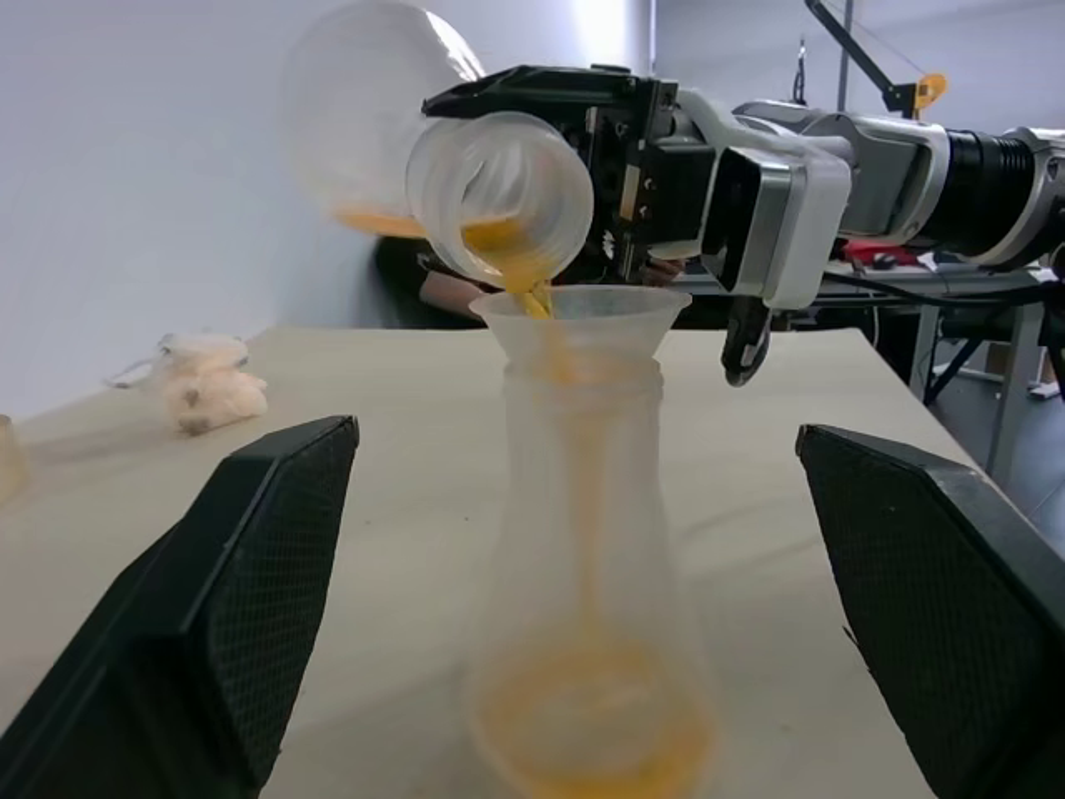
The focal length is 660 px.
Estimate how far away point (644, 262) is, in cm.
21.8
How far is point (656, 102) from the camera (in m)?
0.20
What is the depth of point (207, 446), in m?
0.53
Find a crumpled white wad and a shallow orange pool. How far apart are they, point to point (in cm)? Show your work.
Crumpled white wad: pixel (207, 392), depth ~ 55.7 cm
Shallow orange pool: pixel (591, 739), depth ~ 22.6 cm
Difference in the image plane ~ 32.1 cm
Depth difference = 55.7 - 22.6 = 33.1 cm
Total distance = sqrt(difference in the image plane**2 + depth difference**2) = sqrt(32.1**2 + 33.1**2) = 46.1 cm
